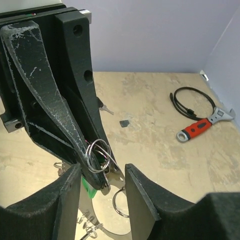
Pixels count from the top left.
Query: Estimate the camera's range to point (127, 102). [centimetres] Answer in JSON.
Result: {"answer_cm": 68.3}
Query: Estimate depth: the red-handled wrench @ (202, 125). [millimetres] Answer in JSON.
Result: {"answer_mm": 658}
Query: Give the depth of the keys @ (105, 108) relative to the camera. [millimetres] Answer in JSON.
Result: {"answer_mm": 644}
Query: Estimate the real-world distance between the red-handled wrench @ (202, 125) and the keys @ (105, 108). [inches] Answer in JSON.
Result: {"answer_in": 11.5}
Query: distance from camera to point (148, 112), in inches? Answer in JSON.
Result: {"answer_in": 26.4}
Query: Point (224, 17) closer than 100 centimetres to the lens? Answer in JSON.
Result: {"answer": true}
